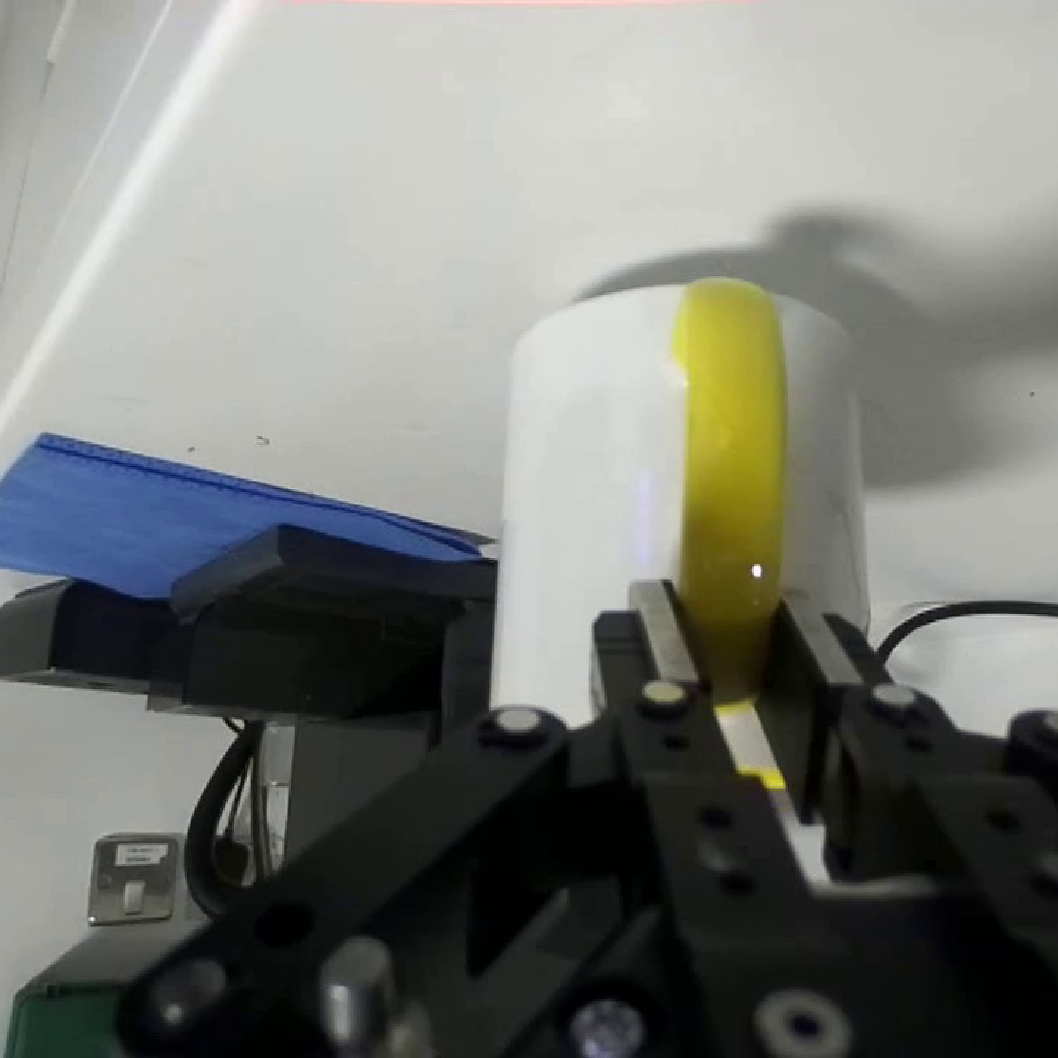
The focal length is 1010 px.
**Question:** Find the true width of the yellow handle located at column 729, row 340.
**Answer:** 0.016m

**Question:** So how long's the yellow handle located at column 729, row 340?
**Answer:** 0.073m

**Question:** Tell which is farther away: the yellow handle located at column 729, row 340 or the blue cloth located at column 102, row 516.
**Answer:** the blue cloth

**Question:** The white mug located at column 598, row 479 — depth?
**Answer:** 0.188m

